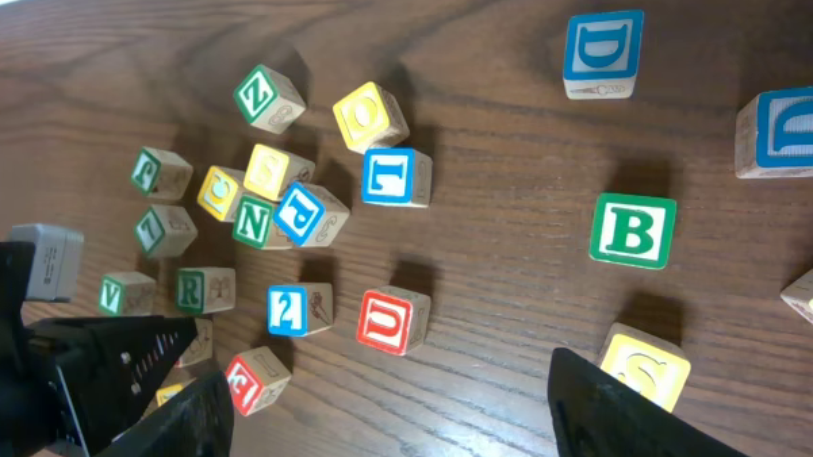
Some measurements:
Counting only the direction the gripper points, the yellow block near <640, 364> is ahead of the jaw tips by 7.5 cm.
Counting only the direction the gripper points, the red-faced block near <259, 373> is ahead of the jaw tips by 14.9 cm.
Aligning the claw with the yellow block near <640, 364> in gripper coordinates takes 11.2 cm right and 5.6 cm down.
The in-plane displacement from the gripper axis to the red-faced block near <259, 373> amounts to 7.7 cm left and 13.0 cm down.
